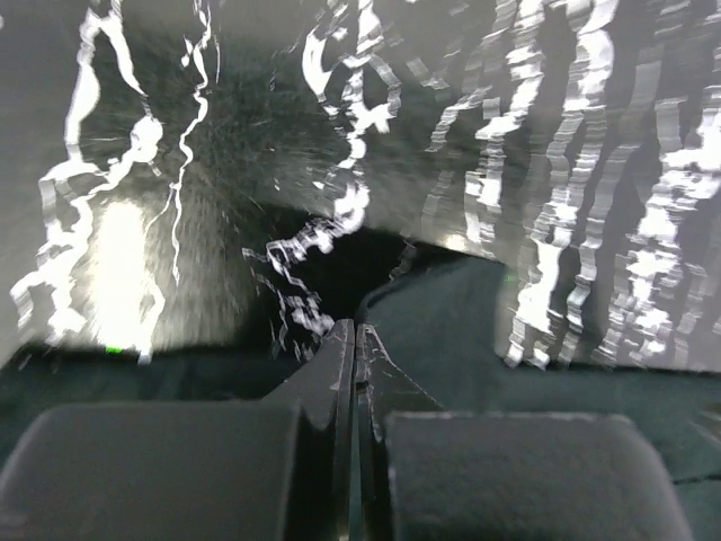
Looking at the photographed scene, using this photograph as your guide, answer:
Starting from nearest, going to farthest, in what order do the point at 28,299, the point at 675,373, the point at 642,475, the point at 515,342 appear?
the point at 642,475 < the point at 28,299 < the point at 515,342 < the point at 675,373

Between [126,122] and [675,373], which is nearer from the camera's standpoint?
[126,122]

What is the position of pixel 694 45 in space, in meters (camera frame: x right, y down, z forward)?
(0.227, -0.156, 0.297)

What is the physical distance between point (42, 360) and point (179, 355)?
62mm

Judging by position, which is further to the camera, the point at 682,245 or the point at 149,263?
the point at 682,245

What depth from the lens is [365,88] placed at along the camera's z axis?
229 millimetres

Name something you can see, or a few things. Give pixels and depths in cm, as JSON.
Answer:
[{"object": "dark fabric", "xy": [451, 327], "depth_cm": 29.0}]

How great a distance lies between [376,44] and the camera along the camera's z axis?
0.738 ft

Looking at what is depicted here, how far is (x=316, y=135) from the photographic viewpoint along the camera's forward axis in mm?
228

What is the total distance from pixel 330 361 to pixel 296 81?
0.164m

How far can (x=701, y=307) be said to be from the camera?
384mm

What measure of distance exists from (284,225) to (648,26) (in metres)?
0.266

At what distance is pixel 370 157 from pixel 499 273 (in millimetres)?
121

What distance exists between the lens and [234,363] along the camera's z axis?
245mm

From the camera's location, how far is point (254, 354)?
250 mm

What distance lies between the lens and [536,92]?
0.265 meters

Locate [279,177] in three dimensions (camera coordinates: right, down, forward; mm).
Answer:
(-43, -50, 227)

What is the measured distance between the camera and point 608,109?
287 mm
